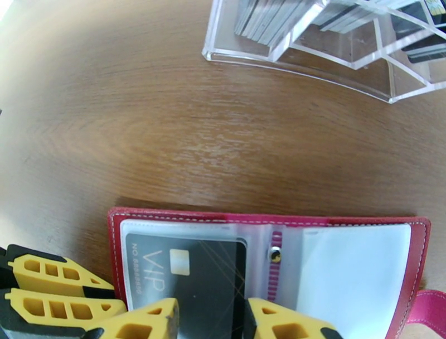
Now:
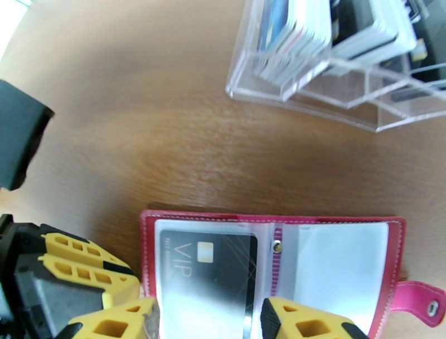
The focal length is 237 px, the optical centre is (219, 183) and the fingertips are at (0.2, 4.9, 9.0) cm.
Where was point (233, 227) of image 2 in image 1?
[214, 231]
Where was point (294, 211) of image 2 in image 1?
[298, 209]
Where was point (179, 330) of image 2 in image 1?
out of view
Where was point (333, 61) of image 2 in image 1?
[333, 1]
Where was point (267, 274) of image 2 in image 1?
[263, 288]
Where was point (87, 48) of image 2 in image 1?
[62, 27]
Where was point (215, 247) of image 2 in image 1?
[191, 256]
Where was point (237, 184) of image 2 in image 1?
[225, 175]
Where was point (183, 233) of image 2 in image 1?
[153, 237]
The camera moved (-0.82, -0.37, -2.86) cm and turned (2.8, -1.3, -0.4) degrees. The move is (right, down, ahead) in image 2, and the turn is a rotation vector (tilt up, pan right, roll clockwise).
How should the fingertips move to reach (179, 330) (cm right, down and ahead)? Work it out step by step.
In image 1: out of view, so can't triangulate
Depth by eye ≈ 12.5 cm
Right of the camera ≈ -2.5 cm
Down from the camera ≈ 9.2 cm
Offset = (right, down, depth) - fingertips = (-2.5, 9.2, 12.5) - (0.2, 4.9, 9.0) = (-2.7, 4.3, 3.5) cm
If I closed now, would that point be between the fingertips? no
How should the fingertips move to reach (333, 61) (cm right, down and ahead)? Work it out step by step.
In image 1: (333, 1)
Lens distortion: too large to triangulate
Depth by eye ≈ 7.4 cm
Right of the camera ≈ 4.5 cm
Down from the camera ≈ -4.8 cm
Offset = (right, down, depth) - fingertips = (4.5, -4.8, 7.4) - (0.2, 4.9, 9.0) = (4.3, -9.7, -1.6) cm
If I closed now, would that point be between the fingertips? no
